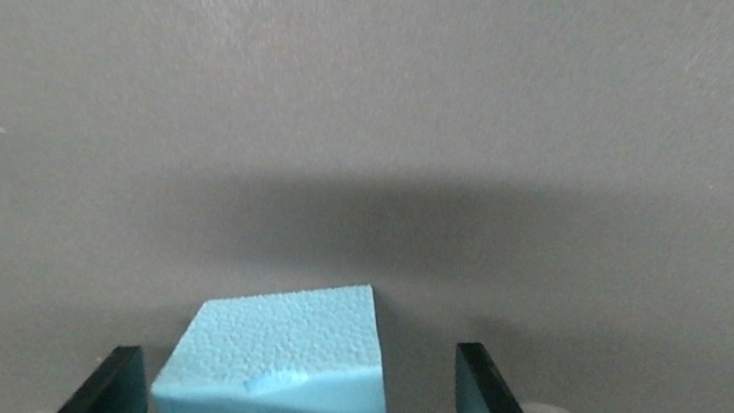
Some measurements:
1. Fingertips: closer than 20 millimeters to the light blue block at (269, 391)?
nope
